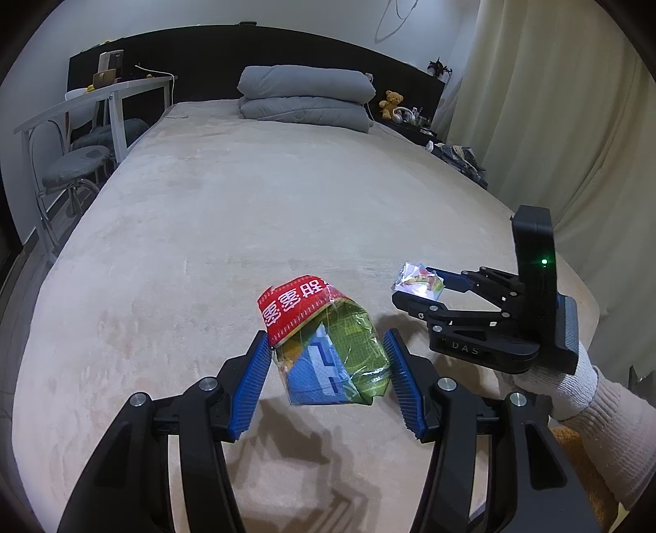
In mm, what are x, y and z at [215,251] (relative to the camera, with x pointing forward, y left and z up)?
(299, 146, 28)

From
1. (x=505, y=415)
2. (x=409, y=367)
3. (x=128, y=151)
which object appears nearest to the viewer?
(x=505, y=415)

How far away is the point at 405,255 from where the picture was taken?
40.0 cm

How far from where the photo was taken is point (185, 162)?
492 millimetres

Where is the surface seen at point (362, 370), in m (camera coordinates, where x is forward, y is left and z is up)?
(0.100, -0.014, -0.040)

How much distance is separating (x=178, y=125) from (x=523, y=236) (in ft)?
3.697

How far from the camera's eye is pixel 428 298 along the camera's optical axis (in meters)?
0.236

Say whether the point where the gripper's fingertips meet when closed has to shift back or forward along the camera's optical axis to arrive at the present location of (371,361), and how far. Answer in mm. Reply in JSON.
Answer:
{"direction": "back", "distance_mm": 28}

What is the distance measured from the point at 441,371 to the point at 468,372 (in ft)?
0.146

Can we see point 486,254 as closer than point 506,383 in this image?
No

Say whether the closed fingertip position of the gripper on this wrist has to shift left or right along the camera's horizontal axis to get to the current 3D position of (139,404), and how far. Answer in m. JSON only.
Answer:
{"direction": "left", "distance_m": 0.060}

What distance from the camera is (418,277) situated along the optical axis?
24.8 centimetres

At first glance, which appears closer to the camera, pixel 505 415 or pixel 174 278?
pixel 505 415

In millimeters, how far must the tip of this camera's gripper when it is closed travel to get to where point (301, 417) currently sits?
114

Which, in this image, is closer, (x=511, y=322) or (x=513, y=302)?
(x=511, y=322)

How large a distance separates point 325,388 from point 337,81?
133.3cm

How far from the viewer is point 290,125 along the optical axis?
977 mm

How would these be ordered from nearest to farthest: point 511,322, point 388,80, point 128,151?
point 511,322 → point 128,151 → point 388,80

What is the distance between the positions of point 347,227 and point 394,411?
11.57 inches

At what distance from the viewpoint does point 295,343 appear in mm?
108

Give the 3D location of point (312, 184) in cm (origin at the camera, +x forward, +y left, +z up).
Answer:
(51.6, 3.8, 19.0)

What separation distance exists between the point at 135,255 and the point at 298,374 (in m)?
0.292

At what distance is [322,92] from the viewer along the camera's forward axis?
3.290 feet

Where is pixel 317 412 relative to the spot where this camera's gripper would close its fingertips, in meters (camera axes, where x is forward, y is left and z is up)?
(0.072, 0.010, -0.088)

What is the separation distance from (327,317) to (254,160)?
1.903 feet

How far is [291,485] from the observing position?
5.82 inches

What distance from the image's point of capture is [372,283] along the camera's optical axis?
0.335 m
